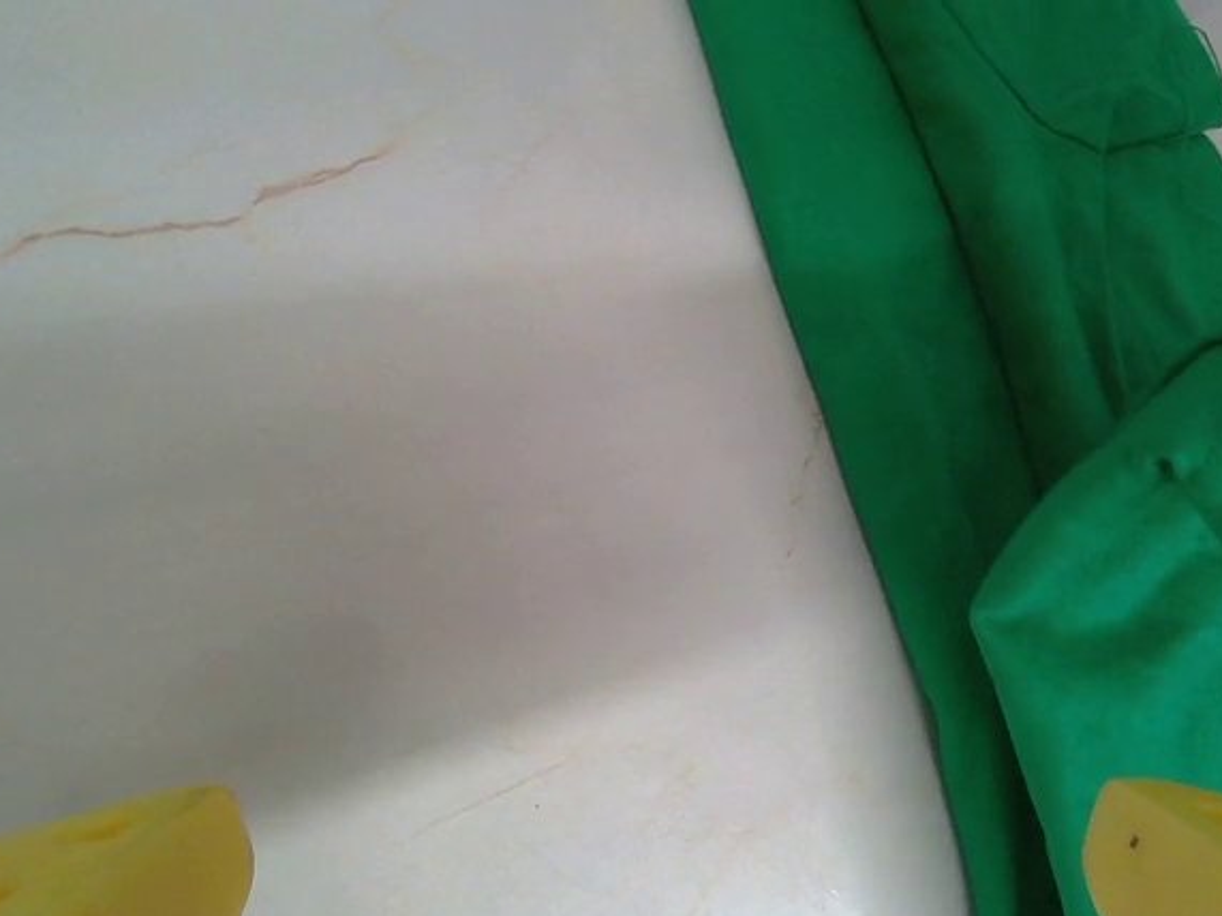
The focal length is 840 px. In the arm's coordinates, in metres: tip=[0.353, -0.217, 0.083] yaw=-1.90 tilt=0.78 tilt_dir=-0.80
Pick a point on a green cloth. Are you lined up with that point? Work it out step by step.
Green cloth: at (1009, 230)
Going straight down, the gripper lands at: (518, 784)
Gap right in the picture ≈ 0.114 m
Gap up in the picture ≈ 0.127 m
Picture right, in the arm's axes = (cos(yaw), sin(yaw)) = (cos(-1.90), sin(-1.90)) = (-0.323, -0.946)
Picture up, in the arm's axes = (-sin(yaw), cos(yaw)) = (0.946, -0.323)
Move = gap right × picture right + gap up × picture up = 0.114 × (-0.323, -0.946) + 0.127 × (0.946, -0.323) = (0.083, -0.149) m
New position = tip + move = (0.353, -0.217) + (0.083, -0.149) = (0.436, -0.366) m
Length of the move = √(0.083² + (-0.149)²) = 0.171 m
Lined up (within 0.02 m)? 0.171 ≥ 0.02, so no
